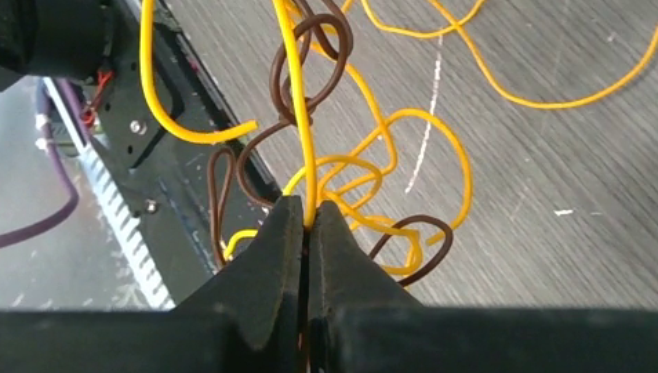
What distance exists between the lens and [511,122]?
0.845ft

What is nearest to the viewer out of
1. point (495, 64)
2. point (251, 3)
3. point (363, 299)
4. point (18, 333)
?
point (18, 333)

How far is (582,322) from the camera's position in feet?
0.11

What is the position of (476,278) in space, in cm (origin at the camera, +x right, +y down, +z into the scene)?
(6.6, 4.1, 27.3)

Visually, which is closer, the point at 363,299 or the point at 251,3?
the point at 363,299

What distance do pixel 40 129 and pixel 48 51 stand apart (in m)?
0.12

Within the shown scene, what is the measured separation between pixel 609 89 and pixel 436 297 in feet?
0.39

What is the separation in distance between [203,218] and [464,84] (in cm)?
18.9

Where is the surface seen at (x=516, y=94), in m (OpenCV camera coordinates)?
(0.081, -0.040, 0.256)

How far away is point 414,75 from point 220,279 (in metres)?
0.21

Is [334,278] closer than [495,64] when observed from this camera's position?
Yes

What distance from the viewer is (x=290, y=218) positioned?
0.12m

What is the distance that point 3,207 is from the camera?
1.744ft

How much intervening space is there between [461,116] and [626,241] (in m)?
0.09

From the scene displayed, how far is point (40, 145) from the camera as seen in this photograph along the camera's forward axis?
46.7 cm

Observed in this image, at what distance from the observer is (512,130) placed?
10.15 inches

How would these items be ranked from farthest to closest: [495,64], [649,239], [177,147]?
1. [177,147]
2. [495,64]
3. [649,239]

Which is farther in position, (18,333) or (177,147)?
(177,147)

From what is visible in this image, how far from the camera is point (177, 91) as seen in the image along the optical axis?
379 mm

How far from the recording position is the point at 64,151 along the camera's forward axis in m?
0.47

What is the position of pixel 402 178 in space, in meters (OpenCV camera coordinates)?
(0.035, -0.004, 0.292)

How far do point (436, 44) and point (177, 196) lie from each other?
200 millimetres

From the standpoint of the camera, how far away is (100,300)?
1.455 ft
